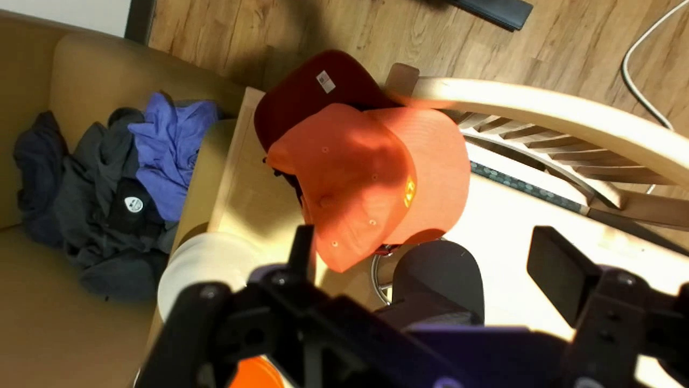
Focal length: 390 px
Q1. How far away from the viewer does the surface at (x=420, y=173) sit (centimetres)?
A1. 49.3 cm

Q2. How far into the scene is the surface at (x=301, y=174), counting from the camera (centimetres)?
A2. 43.5 cm

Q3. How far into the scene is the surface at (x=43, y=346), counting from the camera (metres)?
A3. 0.797 m

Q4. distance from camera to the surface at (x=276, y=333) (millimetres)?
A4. 116 mm

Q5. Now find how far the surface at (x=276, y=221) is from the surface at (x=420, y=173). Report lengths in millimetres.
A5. 232 mm

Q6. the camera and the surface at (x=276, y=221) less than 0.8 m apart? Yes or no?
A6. yes

